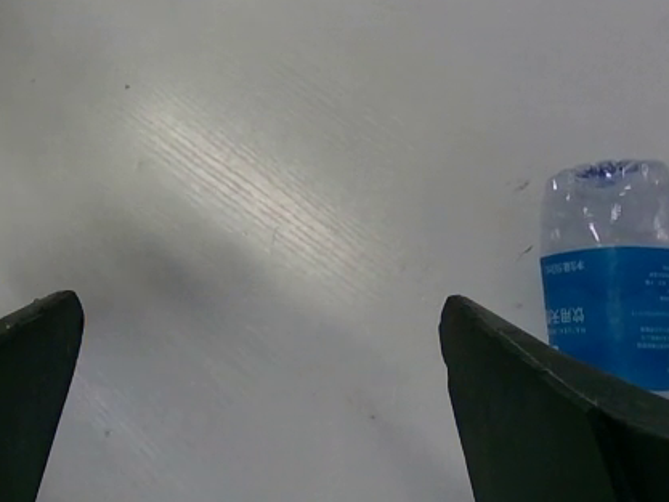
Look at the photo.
Which way should I jog the tool to line it up with the bottle seen at (x=623, y=260), left or right?
right
Tell me how much farther the gripper must advance to line up with the bottle seen at (x=623, y=260). Round it.
roughly 9 centimetres
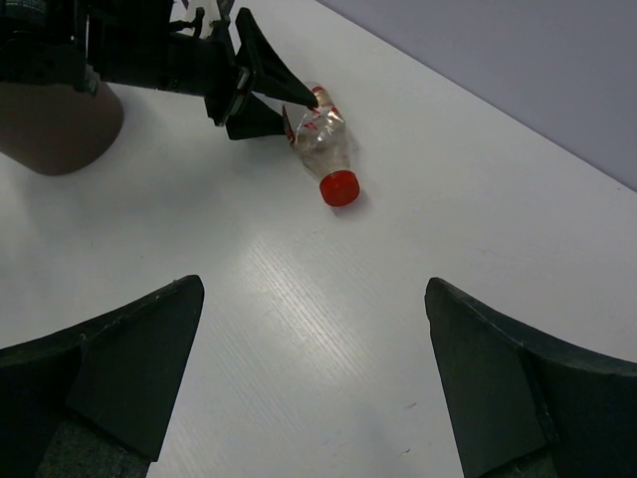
Which way should I jog the tool to line it up with the red cap, left or right?
right
Tell me how much farther the gripper must advance to line up with the red cap. Round it.
roughly 22 centimetres
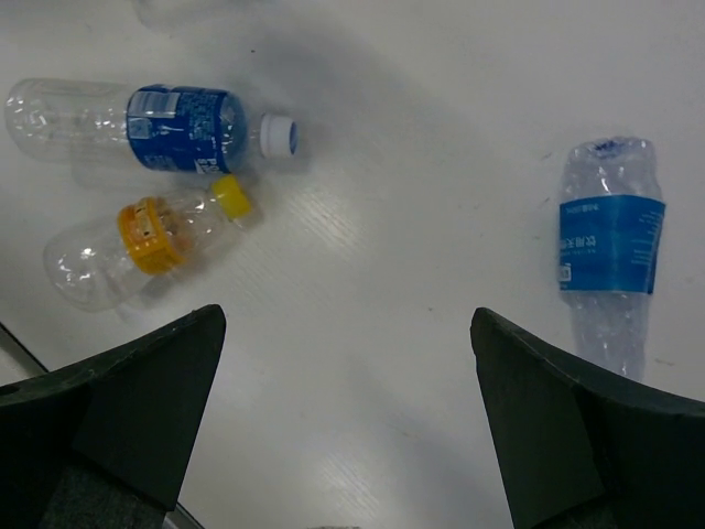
Which way should I jog the tool to line it up with the yellow cap, left or right?
left
Tell me how much farther the gripper must advance to line up with the yellow cap. Round it.
roughly 17 centimetres
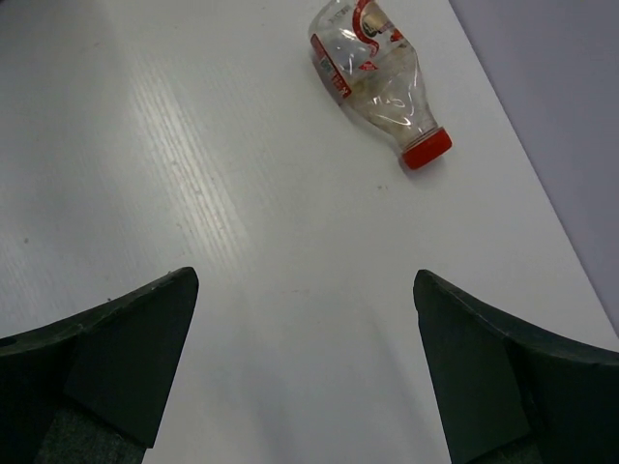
Which way should I jog the tool to line it up with the red cap, left or right?
right
Tell me how much farther the gripper must advance to line up with the bottle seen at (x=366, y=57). Round it.
roughly 21 centimetres
